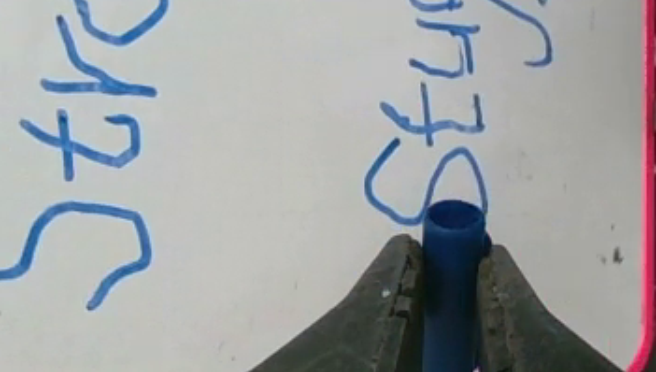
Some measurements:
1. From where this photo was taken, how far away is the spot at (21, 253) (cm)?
approx. 22.3 centimeters
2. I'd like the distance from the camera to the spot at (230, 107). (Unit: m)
approx. 0.249 meters
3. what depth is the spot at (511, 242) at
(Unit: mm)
approx. 285 millimeters
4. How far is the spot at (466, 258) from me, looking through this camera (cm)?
approx. 13.6 centimeters
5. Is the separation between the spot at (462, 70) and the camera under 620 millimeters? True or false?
true
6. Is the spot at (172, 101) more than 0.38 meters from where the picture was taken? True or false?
false
